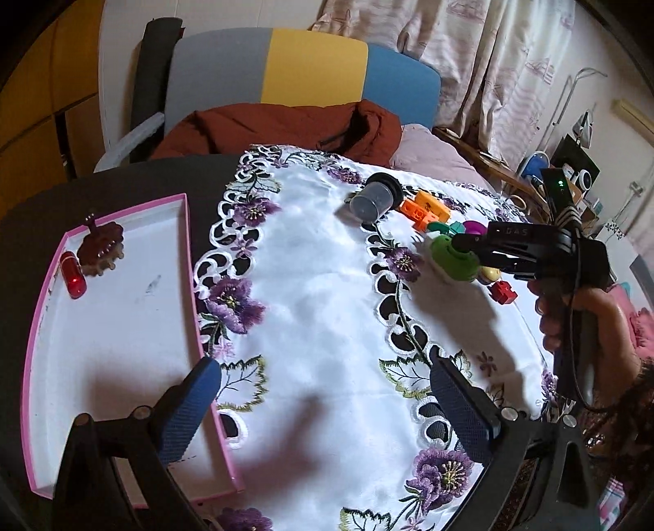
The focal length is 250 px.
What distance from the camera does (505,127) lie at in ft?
3.332

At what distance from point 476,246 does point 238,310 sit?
25.1 cm

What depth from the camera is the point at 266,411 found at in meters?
0.157

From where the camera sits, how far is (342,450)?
0.149m

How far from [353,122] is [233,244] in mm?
669

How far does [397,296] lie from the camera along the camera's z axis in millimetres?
249

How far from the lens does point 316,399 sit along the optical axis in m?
0.170

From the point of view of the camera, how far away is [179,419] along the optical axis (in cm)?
6.6

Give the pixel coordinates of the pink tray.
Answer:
[185, 263]

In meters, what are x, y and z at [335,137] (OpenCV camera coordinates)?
(0.032, -0.444, 0.659)

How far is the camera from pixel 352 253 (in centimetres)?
27.9

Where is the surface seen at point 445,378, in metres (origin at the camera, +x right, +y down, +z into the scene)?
(0.050, 0.039, 0.091)

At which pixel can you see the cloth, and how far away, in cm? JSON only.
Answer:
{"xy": [323, 294], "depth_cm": 23.4}

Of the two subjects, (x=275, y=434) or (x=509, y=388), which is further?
(x=509, y=388)

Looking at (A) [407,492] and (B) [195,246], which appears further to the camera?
(B) [195,246]

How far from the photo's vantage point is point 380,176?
317 mm

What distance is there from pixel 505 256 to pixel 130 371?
40.1cm

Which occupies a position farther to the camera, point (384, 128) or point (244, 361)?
point (384, 128)

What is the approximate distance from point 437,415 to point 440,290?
147 mm
